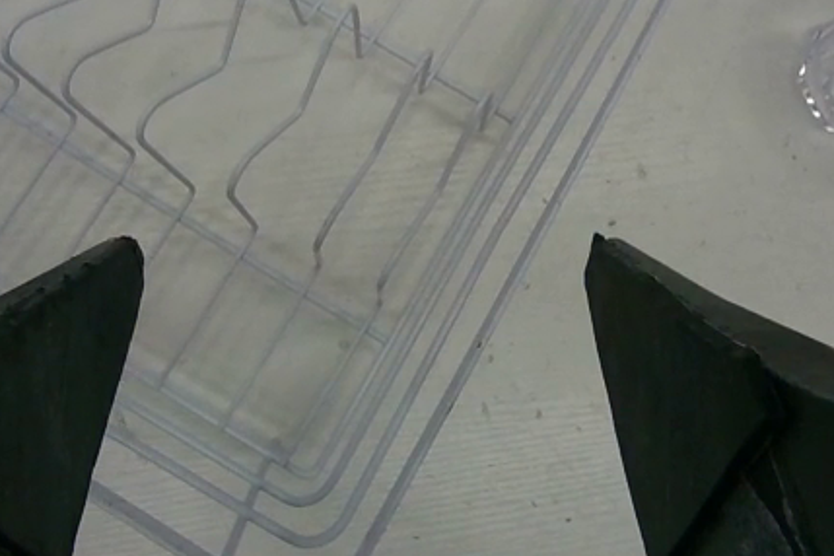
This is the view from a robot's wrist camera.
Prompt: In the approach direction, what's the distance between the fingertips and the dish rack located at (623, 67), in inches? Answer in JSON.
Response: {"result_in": 8}

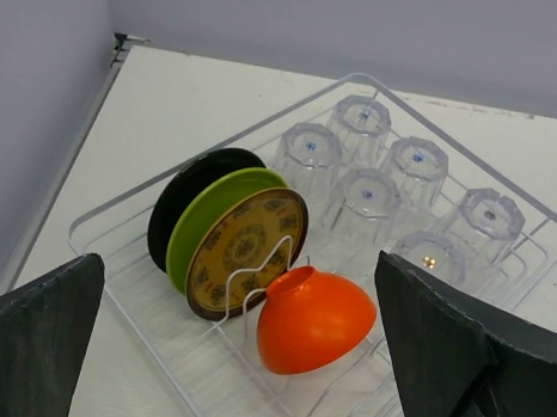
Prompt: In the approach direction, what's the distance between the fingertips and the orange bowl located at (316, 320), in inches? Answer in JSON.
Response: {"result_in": 4}

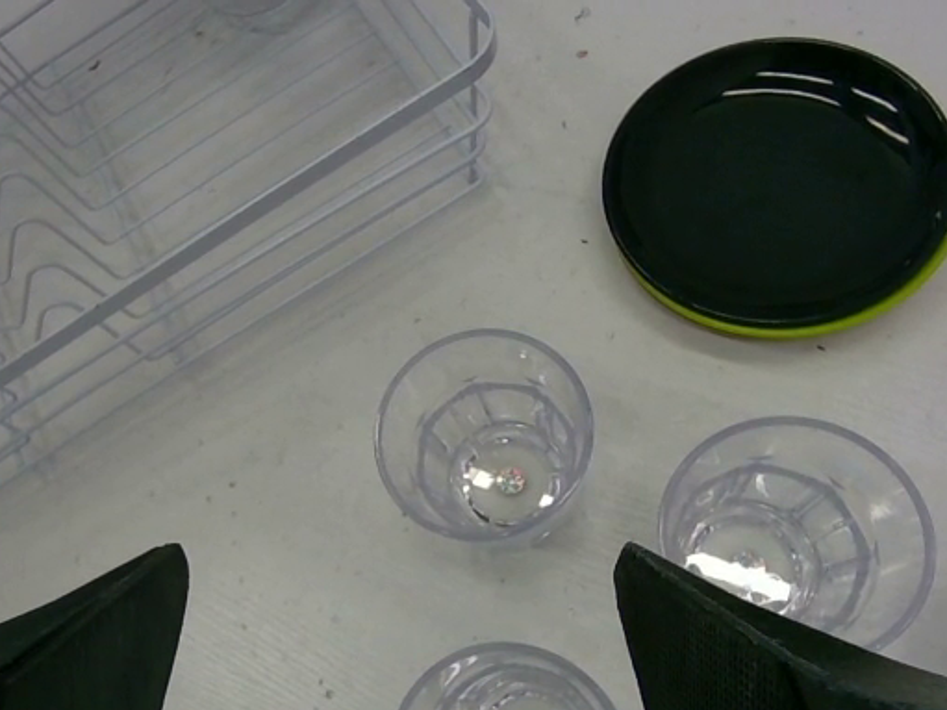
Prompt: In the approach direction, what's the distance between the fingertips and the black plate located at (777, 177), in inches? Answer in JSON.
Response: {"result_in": 9}

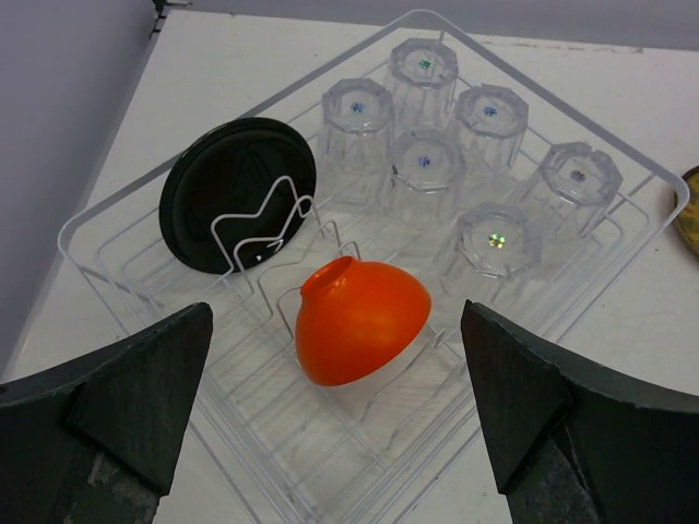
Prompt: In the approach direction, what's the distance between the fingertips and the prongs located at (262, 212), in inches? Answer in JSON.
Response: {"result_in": 8}

